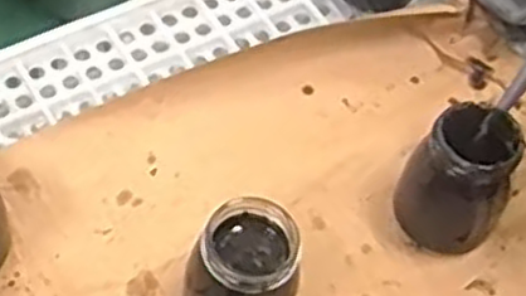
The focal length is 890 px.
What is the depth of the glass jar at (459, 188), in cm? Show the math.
Opposite edges: (497, 108), (424, 250)
Actual span ≈ 10.2 cm
Span in the image = sqrt((497 - 424)^2 + (250 - 108)^2) = 160 px
Distance from the camera = focal length * actual span / span in the image = 890 * 10.2 / 160 = 56.7 cm
